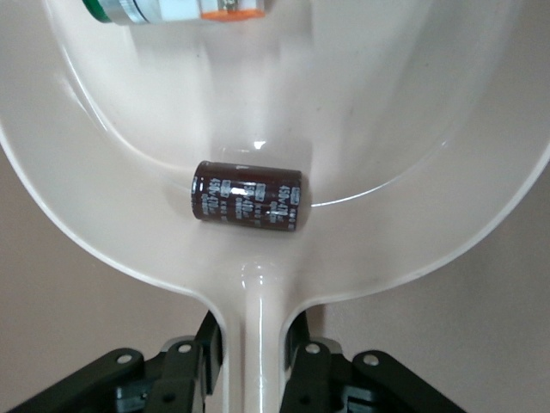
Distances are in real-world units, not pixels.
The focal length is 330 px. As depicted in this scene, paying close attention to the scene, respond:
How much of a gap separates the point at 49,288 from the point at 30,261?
0.076 feet

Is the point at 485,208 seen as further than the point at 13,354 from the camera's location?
No

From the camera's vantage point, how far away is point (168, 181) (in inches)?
6.69

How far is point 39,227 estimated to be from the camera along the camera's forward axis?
0.755 ft

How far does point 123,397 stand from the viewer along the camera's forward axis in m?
0.105

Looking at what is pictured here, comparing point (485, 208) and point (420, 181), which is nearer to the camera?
point (485, 208)

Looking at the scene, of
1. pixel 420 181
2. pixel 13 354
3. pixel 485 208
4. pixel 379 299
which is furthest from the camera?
pixel 13 354

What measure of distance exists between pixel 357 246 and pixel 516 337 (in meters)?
0.125

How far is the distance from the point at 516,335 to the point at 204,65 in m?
0.223

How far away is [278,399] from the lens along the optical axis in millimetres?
131

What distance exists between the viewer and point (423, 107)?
0.151 metres

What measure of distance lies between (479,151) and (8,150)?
181mm

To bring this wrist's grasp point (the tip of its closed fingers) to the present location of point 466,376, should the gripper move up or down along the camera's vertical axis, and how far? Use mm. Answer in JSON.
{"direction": "down", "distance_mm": 39}

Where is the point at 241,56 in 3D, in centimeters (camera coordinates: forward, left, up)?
(15.4, 1.7, 7.2)

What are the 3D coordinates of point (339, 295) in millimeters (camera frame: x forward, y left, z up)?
(129, -24, -33)

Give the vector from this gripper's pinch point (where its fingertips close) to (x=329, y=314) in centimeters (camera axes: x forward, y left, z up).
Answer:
(4.2, -4.3, -0.2)

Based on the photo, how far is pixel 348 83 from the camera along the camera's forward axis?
0.505 ft

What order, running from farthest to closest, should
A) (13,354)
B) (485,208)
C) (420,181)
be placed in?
(13,354) → (420,181) → (485,208)

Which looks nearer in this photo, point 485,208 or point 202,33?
point 485,208

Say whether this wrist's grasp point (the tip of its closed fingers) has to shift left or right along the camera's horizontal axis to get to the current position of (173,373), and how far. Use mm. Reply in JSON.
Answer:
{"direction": "left", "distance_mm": 21}

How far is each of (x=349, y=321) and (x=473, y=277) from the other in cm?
7.6

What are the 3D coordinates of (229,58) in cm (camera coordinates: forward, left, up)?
(15.5, 2.3, 7.1)

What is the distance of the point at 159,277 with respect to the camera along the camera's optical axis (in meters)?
0.132

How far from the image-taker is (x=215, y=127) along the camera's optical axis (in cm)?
16.7

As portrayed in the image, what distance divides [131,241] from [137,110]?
0.220ft

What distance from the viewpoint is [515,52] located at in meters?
0.128

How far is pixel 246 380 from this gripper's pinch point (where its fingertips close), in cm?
3.3
